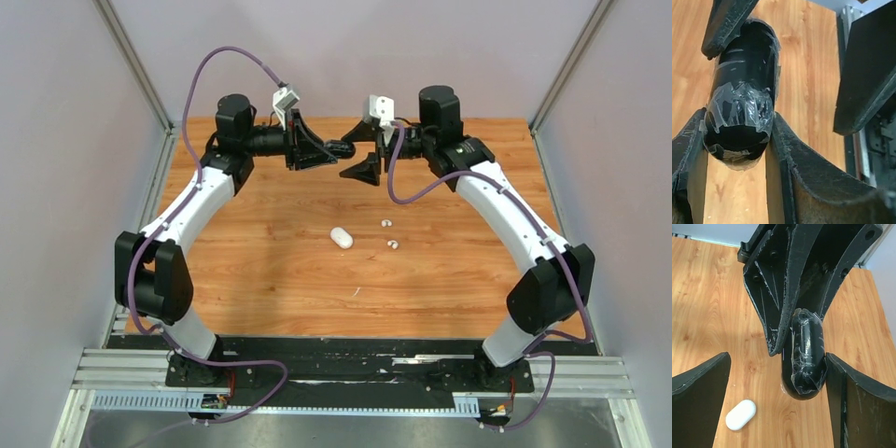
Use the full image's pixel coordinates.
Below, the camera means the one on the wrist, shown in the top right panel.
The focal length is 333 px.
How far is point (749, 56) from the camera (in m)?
0.127
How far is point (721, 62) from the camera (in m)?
0.129
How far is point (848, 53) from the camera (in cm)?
18.7
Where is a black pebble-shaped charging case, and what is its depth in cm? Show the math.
Location: (741, 96)
Endpoints: (712, 89), (776, 98)
Span in pixels = sqrt((776 - 712)^2 + (98 - 89)^2) = 65 px
Real span ≈ 2.3 cm
Depth = focal length * real span / span in pixels = 333 * 2.3 / 65 = 11.8 cm
